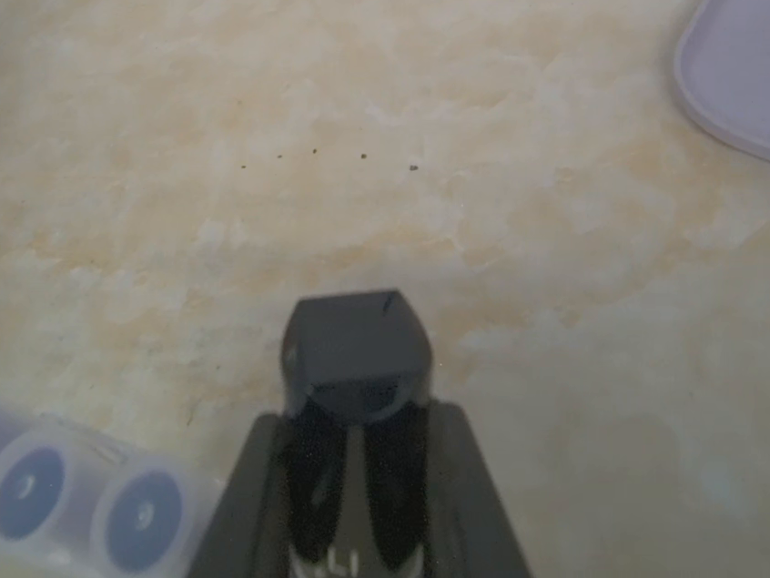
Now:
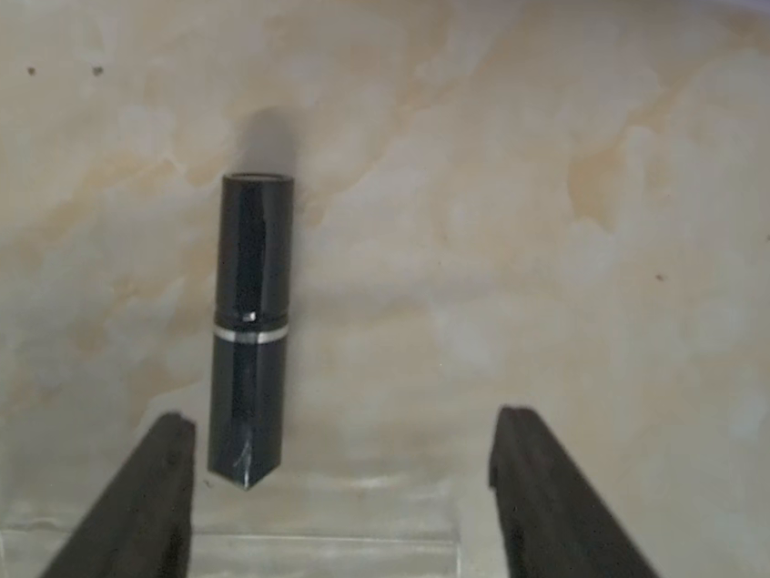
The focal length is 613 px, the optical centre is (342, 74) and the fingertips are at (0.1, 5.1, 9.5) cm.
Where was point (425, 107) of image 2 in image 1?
[689, 261]
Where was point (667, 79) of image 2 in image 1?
out of view
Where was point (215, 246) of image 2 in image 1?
[471, 314]
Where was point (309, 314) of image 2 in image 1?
[549, 400]
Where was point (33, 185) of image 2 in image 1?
[334, 226]
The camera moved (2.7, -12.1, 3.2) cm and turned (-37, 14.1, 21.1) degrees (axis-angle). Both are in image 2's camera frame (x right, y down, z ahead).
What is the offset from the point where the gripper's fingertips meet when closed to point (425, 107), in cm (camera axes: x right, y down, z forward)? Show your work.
In image 1: (689, 261)
Lens distortion: small
With the camera's turn undone = (689, 261) rotated by (37, -14.1, -21.1) degrees = (496, -251)
Shift in y = -251 − 107 = -358 px
Pixels from centre = -251 − 74 = -325 px
Depth = (focal length × move down − pixels from centre × move ahead) / shift = (613 × (-12.1) − (-325) × 3.2) / (-358) = (-7417.3 − (-1040)) / (-358) = -6377.3 / (-358) = 17.8 cm
Right of the camera = (x − centre x) × depth / focal length = (425 − 342) × 17.8 / 613 = 2.4 cm
Down from the camera = (y − centre y) × depth / focal length = (107 − 74) × 17.8 / 613 = 1.0 cm
From the fingertips = (right, down, depth) − fingertips = (2.4, 1.0, 17.8) − (0.1, 5.1, 9.5) = (2.3, -4.1, 8.3) cm
Between the fingers? no
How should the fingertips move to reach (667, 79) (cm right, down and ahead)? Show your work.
In image 1: out of view, so can't triangulate
Depth ≈ 16.0 cm
Right of the camera = (x − centre x) × depth / focal length = (667 − 342) × 16.0 / 613 = 8.5 cm
Down from the camera = (y − centre y) × depth / focal length = (79 − 74) × 16.0 / 613 = 0.1 cm
From the fingertips = (right, down, depth) − fingertips = (8.5, 0.1, 16.0) − (0.1, 5.1, 9.5) = (8.4, -5.0, 6.5) cm
Between the fingers? no
